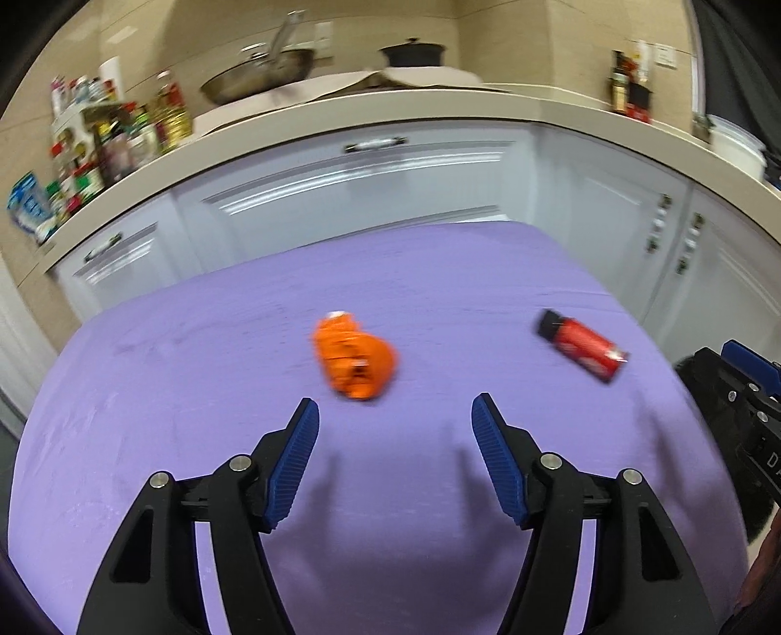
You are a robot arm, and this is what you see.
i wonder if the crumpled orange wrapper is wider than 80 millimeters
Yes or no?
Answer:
no
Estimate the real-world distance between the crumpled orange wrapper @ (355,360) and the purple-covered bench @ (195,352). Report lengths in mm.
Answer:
171
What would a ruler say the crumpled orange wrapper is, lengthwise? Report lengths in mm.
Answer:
57
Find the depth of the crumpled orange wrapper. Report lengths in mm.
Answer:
164
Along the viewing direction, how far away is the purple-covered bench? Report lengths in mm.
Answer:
229
